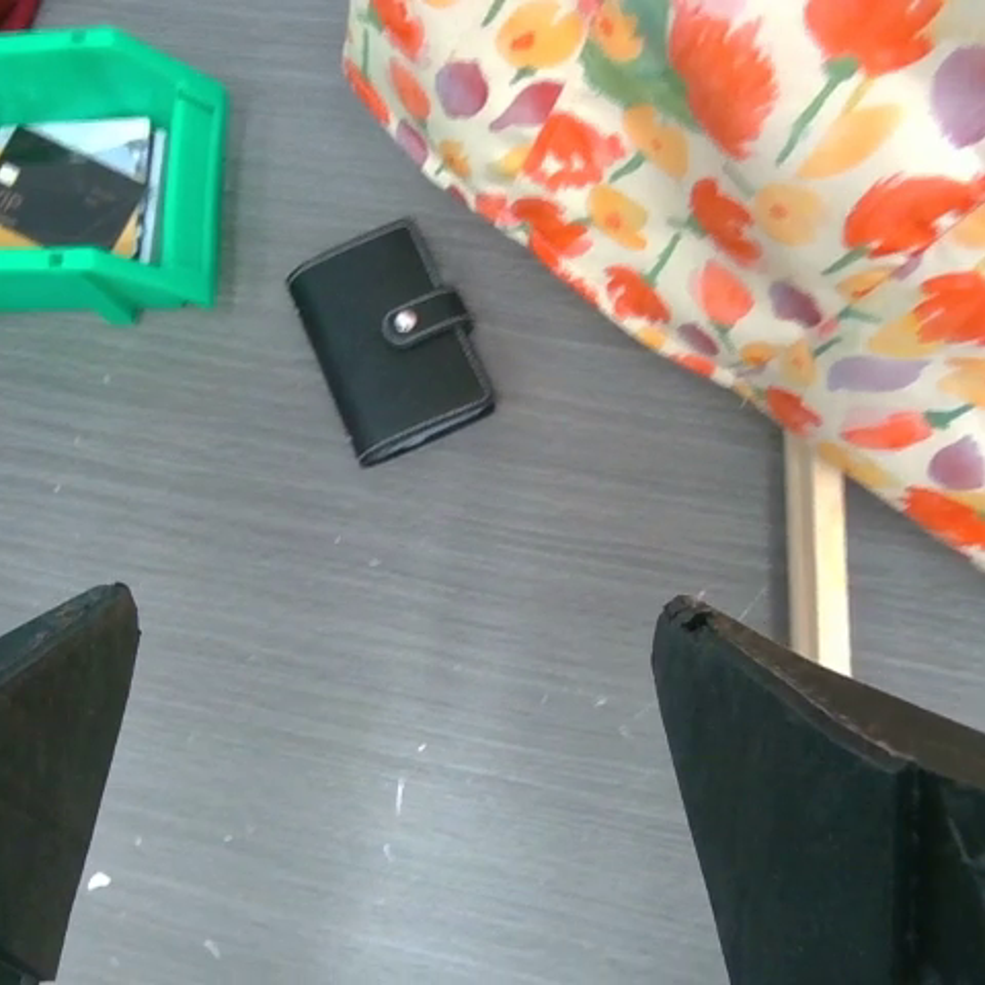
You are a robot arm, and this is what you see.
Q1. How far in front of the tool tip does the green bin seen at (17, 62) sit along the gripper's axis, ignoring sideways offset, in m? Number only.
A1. 0.364

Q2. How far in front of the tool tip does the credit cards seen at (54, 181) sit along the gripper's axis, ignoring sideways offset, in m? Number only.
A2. 0.349

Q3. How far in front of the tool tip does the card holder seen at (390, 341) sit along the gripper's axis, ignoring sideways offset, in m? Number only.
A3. 0.259

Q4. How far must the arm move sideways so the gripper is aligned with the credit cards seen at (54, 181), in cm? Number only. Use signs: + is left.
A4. 18.3

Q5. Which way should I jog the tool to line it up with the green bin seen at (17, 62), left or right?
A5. left

